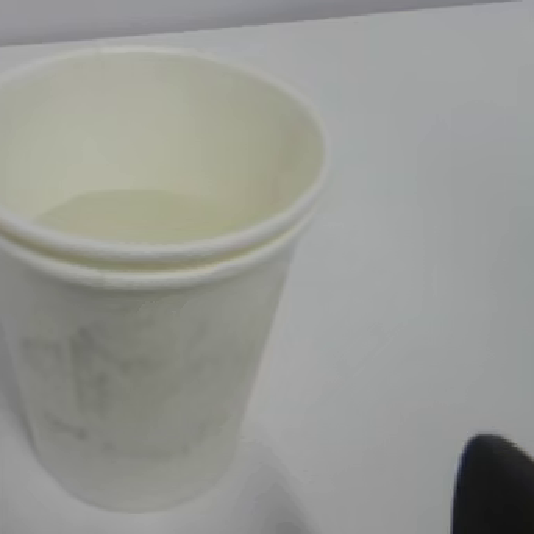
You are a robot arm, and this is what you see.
> From the fingertips, how far forward (along the gripper axis) is the cup at <139, 188> in cm? Leave out the unit.
7.9
> How far left/right must the TCP travel to sit in line with the cup at <139, 188> in cm? Leave out the unit. Positive means right.
-2.2
> up or down in the cam view to aim at the cup at <139, 188>
up
